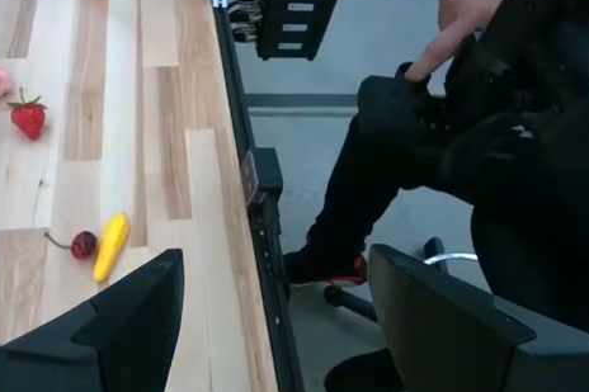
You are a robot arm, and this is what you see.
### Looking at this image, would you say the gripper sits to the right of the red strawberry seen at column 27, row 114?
yes

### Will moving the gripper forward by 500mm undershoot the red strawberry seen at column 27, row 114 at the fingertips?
no

